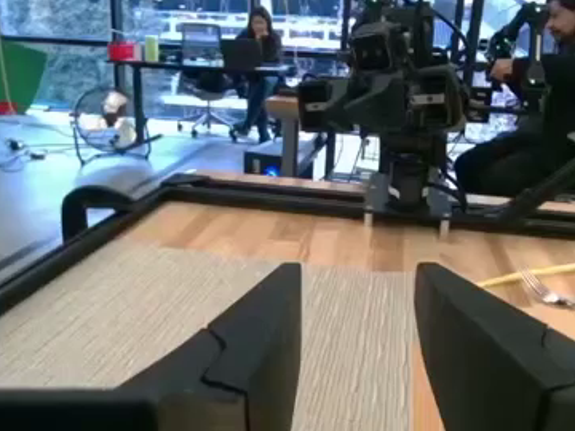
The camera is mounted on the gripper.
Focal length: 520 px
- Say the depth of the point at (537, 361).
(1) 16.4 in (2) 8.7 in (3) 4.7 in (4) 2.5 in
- 4
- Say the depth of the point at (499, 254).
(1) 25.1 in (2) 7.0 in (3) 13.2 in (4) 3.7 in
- 1
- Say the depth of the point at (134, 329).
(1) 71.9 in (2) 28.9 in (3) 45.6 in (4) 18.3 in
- 4
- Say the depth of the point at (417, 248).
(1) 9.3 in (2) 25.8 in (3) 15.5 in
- 2
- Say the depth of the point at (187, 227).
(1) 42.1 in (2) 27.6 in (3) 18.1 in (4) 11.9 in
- 2
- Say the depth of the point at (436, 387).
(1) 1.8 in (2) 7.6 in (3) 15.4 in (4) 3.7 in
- 4
